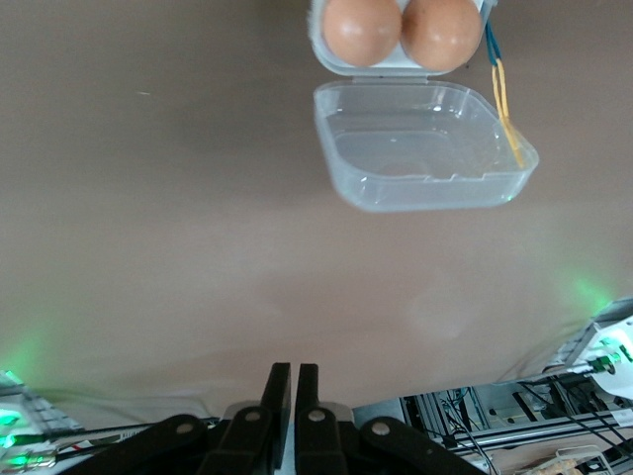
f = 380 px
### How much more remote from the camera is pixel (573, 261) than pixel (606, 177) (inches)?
4.4 inches

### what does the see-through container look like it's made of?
Clear plastic

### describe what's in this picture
An open clear plastic container with two brown eggs at the top sits on a plain brownish surface, with black gripper fingers at the bottom and some cables and green-lit hardware in the lower corners.

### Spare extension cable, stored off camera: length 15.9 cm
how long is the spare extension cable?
15.9 cm

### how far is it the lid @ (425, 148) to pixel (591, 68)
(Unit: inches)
6.4 inches

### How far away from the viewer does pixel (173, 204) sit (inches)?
12.9 inches

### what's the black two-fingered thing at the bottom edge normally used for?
It's a gripper, used for grasping and holding objects.

